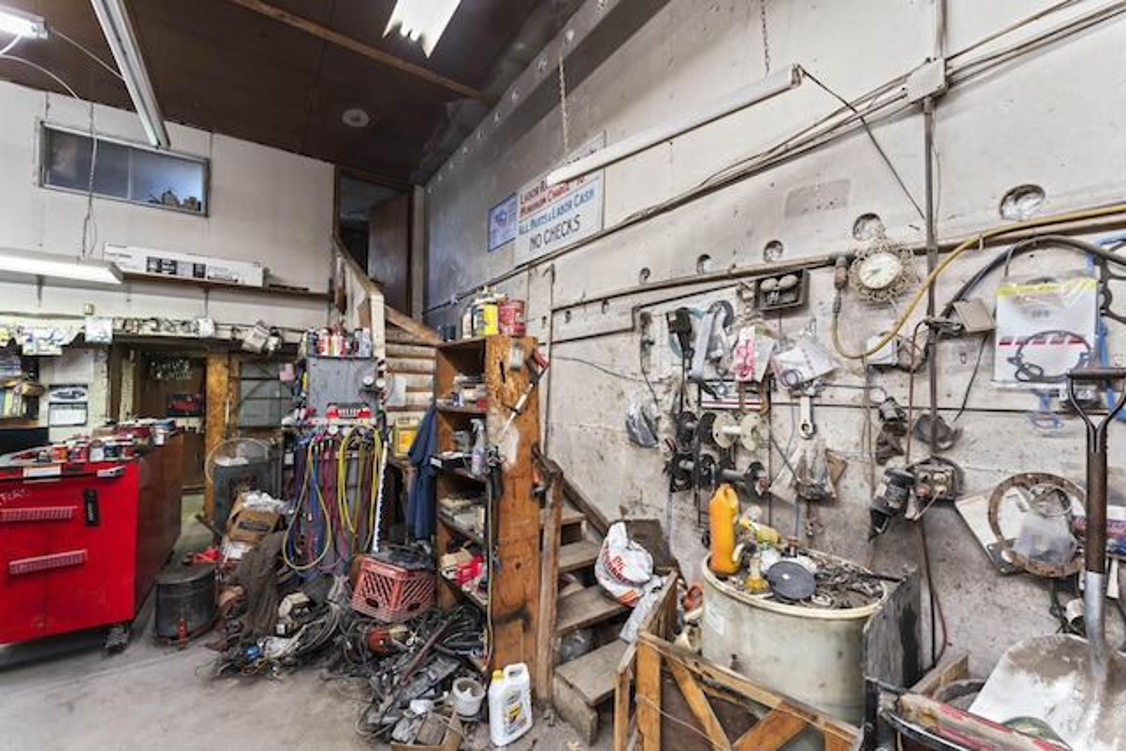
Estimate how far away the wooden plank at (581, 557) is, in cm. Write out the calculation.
Edges: (557, 560), (599, 550)
Physical size ~ 27.3 cm
Size in the image = sqrt((599 - 557)**2 + (560 - 550)**2) = 43 px
Focal length ~ 440 px
Distance = focal length * physical size / size in the image = 440 * 27.3 / 43 = 279.3 cm
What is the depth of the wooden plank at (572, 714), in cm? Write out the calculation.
Edges: (551, 684), (598, 734)
Physical size ~ 32.5 cm
Size in the image = sqrt((598 - 551)**2 + (734 - 684)**2) = 69 px
Distance = focal length * physical size / size in the image = 440 * 32.5 / 69 = 207.2 cm
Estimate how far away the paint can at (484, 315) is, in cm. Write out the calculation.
Edges: (485, 299), (485, 336)
Physical size ~ 22.1 cm
Size in the image = 336 - 299 = 37 px
Distance = focal length * physical size / size in the image = 440 * 22.1 / 37 = 262.8 cm
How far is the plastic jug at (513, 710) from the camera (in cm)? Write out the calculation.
Edges: (507, 664), (512, 743)
Physical size ~ 35.7 cm
Size in the image = sqrt((512 - 507)**2 + (743 - 664)**2) = 79 px
Distance = focal length * physical size / size in the image = 440 * 35.7 / 79 = 198.8 cm
